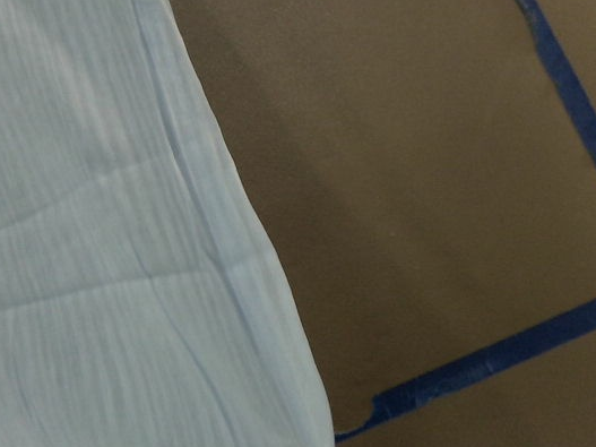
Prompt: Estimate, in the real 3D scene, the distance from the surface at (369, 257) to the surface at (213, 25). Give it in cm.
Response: about 11.3cm

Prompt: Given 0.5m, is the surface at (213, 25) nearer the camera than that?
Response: yes

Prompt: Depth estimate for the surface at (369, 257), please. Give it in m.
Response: about 0.198m

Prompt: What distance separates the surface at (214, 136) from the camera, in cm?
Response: about 20.0cm

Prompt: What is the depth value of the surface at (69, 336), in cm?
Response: about 18.9cm

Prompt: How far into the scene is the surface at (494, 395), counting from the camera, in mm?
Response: about 190mm

